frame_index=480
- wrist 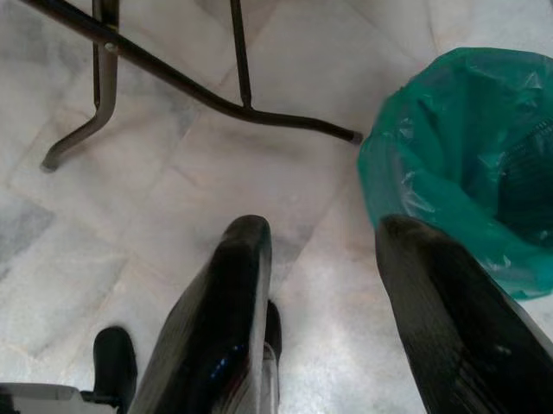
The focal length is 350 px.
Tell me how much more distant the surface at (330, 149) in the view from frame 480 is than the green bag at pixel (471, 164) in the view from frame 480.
My estimate is 5.7 inches.
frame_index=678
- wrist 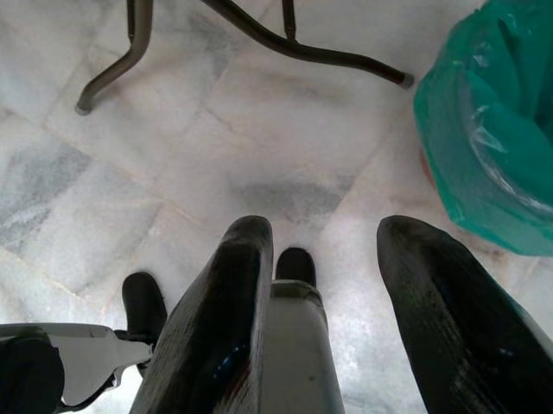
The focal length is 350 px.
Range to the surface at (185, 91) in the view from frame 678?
It's roughly 27.1 inches from the lens.
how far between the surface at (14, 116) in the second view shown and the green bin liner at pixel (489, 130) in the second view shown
Estimated: 34.0 inches.
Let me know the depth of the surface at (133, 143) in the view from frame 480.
The surface at (133, 143) in the view from frame 480 sits about 28.5 inches away.
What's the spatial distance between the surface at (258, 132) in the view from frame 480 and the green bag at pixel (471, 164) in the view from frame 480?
~15.5 inches
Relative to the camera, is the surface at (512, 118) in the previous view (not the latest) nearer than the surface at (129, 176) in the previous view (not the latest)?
Yes.
